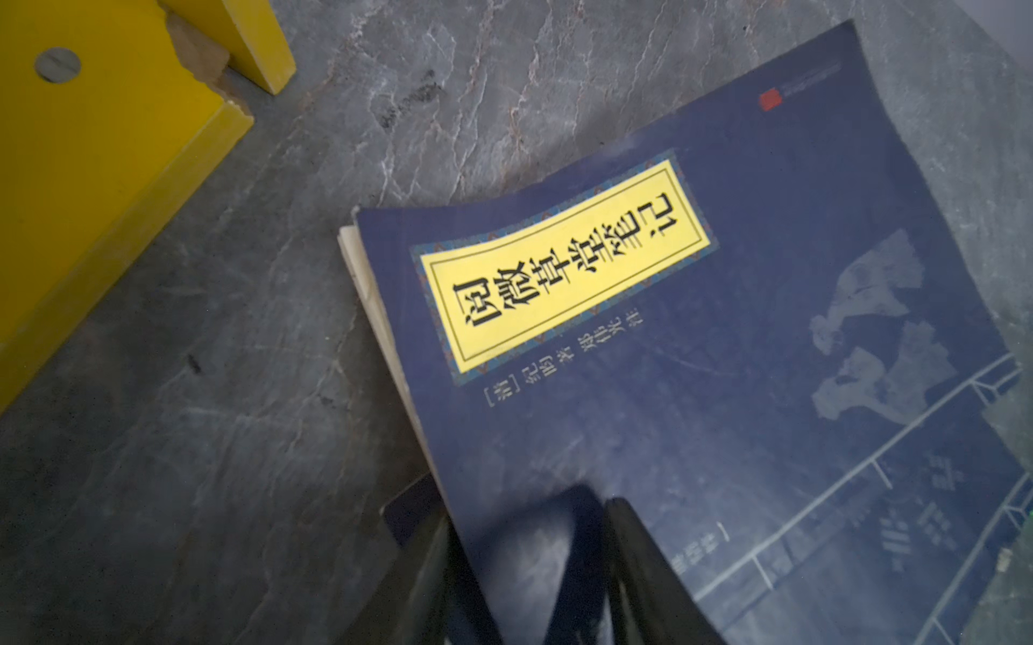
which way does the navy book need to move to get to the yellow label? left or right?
left
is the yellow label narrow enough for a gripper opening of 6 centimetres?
yes
